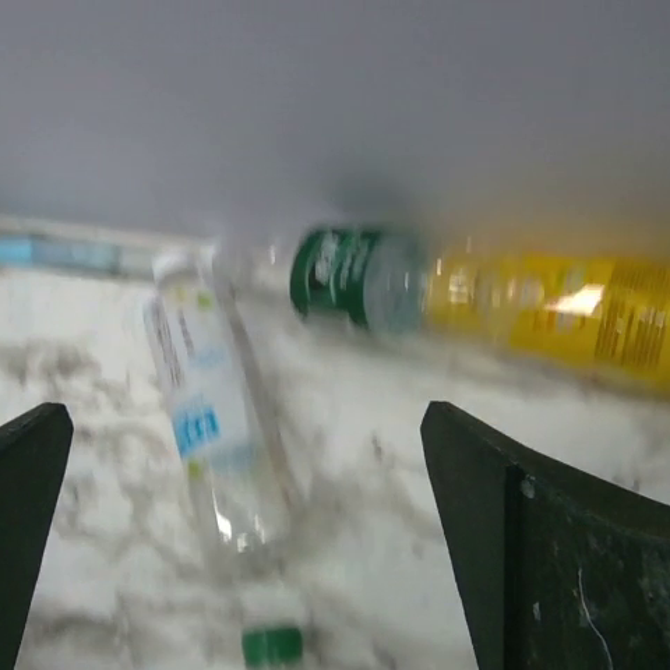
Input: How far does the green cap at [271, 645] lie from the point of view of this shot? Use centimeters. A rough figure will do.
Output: Looks like 31 centimeters.
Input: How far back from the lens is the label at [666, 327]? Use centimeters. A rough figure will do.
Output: The camera is 29 centimeters from the label at [666, 327].
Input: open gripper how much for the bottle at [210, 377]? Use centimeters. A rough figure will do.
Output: Somewhere near 5 centimeters.
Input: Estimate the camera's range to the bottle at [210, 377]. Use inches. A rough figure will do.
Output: It's 14 inches away.
